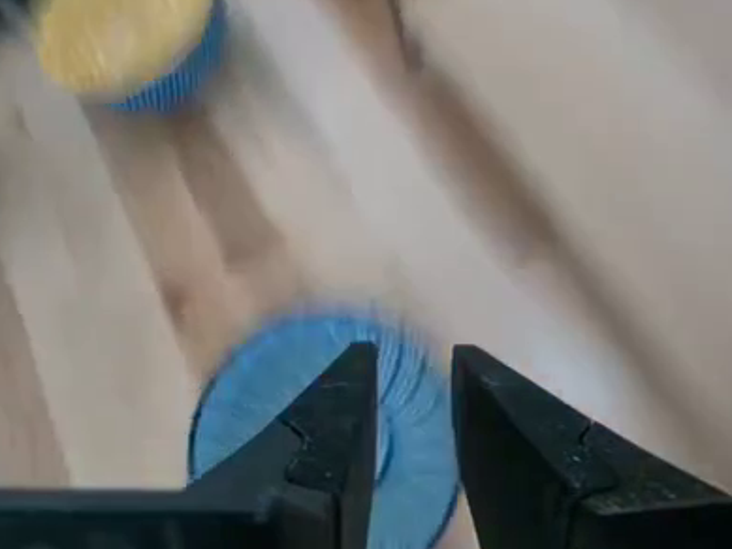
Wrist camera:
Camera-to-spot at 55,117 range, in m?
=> about 0.422m
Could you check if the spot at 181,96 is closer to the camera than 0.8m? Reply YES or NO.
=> YES
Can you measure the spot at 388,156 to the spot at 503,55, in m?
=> about 0.085m
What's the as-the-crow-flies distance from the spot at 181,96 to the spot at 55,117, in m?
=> about 0.101m
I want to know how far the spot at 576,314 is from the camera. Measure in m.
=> about 0.304m
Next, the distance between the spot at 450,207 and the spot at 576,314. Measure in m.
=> about 0.087m
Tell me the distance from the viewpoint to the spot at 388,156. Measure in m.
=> about 0.354m
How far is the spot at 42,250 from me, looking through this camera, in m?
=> about 0.389m
